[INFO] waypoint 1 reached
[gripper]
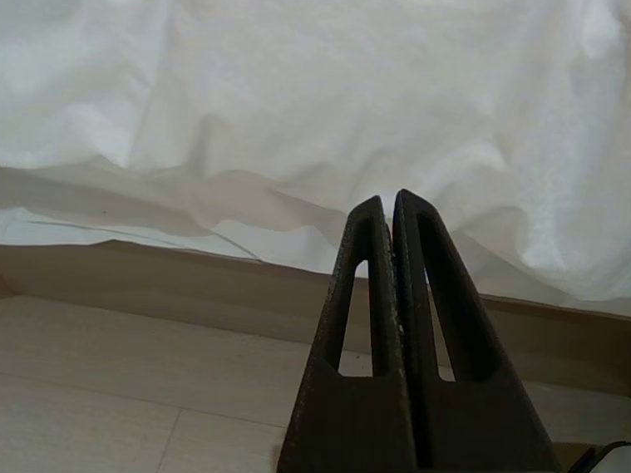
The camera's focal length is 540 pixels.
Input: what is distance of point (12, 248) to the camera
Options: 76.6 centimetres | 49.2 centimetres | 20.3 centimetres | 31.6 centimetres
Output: 76.6 centimetres
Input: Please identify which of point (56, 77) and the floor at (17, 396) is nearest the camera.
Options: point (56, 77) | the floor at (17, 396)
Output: point (56, 77)
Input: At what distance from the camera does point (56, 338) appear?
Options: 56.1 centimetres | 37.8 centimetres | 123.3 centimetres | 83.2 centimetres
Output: 83.2 centimetres
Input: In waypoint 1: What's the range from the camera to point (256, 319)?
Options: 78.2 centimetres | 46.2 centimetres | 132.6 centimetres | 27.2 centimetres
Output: 78.2 centimetres
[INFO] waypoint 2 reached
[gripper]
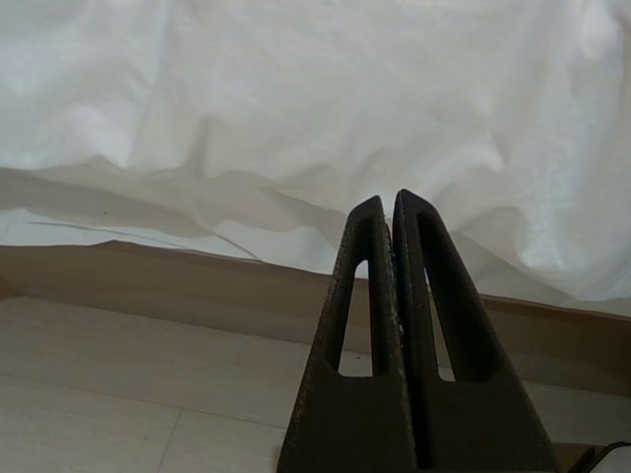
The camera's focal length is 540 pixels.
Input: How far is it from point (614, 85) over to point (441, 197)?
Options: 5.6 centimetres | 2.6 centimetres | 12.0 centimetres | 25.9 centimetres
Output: 12.0 centimetres
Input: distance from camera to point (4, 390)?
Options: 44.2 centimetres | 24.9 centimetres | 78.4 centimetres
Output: 78.4 centimetres
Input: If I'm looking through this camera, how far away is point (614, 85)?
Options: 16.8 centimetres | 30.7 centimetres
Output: 30.7 centimetres
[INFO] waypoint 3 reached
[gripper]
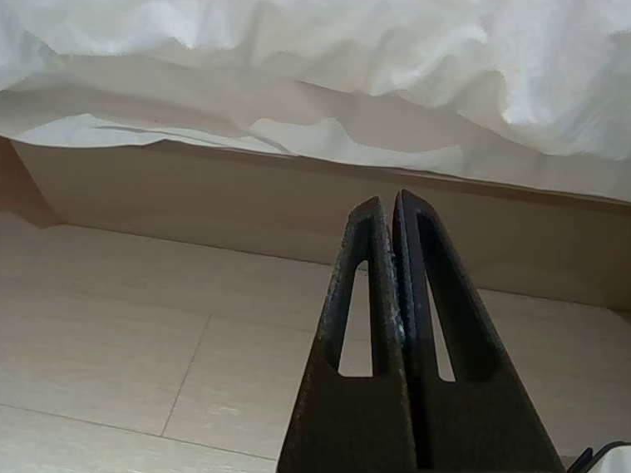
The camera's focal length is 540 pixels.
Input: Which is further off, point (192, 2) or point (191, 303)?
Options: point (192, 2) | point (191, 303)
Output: point (191, 303)
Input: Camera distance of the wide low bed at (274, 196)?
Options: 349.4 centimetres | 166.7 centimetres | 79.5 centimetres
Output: 79.5 centimetres
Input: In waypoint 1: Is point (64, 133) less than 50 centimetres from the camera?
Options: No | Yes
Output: Yes
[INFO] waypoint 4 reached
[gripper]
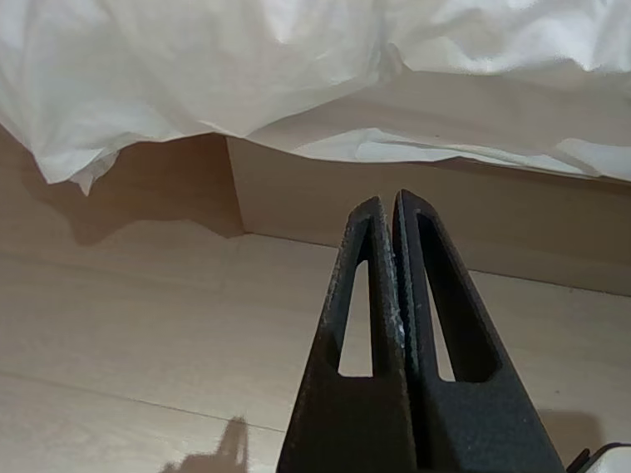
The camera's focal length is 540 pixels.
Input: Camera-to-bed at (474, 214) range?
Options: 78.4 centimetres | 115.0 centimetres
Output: 78.4 centimetres
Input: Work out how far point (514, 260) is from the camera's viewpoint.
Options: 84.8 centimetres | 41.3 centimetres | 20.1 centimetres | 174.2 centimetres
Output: 84.8 centimetres
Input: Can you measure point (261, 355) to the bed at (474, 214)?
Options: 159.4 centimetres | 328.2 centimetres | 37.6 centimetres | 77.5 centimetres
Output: 37.6 centimetres
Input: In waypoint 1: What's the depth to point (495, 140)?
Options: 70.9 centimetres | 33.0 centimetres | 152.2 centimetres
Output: 33.0 centimetres
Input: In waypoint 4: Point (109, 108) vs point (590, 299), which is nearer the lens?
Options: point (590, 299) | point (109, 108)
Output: point (109, 108)
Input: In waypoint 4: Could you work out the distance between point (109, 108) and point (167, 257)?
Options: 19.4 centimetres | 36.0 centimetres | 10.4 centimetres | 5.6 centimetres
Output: 36.0 centimetres
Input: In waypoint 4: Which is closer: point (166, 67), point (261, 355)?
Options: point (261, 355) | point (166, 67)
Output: point (166, 67)
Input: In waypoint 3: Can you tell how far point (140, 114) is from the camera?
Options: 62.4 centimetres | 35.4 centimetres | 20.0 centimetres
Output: 62.4 centimetres
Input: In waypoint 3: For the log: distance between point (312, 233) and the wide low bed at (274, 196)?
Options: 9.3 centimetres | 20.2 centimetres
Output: 9.3 centimetres
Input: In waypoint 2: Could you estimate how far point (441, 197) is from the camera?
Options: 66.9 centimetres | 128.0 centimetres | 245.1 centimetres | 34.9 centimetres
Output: 34.9 centimetres
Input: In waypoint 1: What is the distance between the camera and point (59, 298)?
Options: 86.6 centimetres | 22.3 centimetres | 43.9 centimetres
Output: 86.6 centimetres
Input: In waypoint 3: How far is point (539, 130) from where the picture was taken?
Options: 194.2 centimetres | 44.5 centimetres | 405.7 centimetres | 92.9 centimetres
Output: 44.5 centimetres
